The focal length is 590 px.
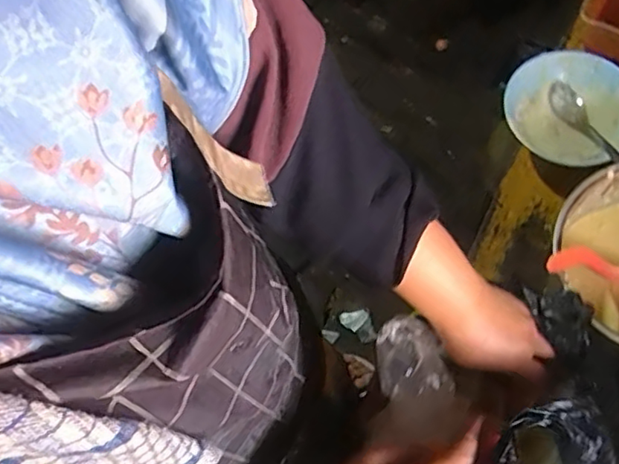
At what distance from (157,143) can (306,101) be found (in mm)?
167

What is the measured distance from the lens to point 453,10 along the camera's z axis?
5.015 ft

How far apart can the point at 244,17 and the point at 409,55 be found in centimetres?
139.4

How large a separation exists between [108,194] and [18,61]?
45 millimetres

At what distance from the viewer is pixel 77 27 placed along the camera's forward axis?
0.621 ft

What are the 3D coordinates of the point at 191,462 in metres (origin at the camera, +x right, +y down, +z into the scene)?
(-0.053, 0.108, 0.282)

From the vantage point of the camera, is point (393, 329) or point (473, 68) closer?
point (393, 329)

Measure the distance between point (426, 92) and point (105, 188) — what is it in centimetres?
148.3

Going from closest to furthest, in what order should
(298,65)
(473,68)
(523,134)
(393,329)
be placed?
(298,65) → (393,329) → (523,134) → (473,68)

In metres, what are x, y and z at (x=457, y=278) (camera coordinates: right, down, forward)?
(0.119, 0.037, 0.456)

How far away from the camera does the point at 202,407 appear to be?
0.990 feet

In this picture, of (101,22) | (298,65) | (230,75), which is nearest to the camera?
(101,22)

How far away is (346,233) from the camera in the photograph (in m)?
0.43

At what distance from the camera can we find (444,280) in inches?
17.86

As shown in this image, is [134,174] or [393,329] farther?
[393,329]

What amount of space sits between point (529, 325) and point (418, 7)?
1.29 m

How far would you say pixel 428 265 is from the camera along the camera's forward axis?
0.45m

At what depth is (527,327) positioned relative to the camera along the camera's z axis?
0.47 metres

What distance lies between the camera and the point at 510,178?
2.295ft

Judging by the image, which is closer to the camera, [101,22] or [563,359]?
[101,22]

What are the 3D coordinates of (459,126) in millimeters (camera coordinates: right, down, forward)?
(397, -273, 1525)

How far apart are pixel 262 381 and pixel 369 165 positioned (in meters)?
0.16

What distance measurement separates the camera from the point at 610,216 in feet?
1.97
